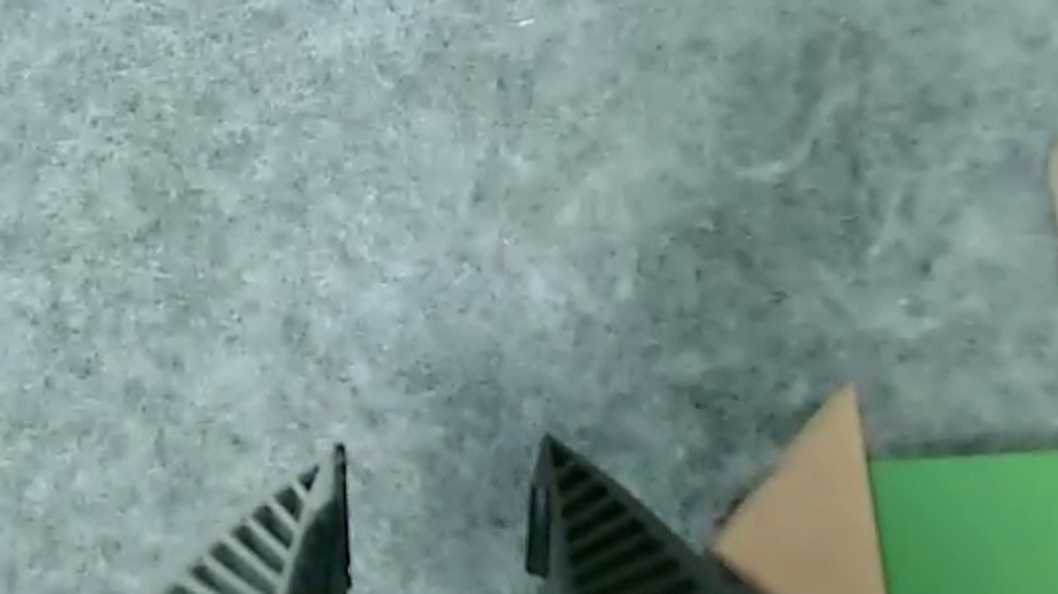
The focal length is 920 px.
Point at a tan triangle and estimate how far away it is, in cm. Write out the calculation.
Pixel: (802, 538)
Opposite edges: (727, 564), (878, 541)
Apparent span = √((878 - 727)² + (564 - 541)²) = 153 px
Real span ≈ 2.3 cm
Distance = focal length · real span / apparent span = 920 · 2.3 / 153 = 13.8 cm
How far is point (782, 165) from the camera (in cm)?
16.4
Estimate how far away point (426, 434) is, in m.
0.162
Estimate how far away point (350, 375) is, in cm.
16.5
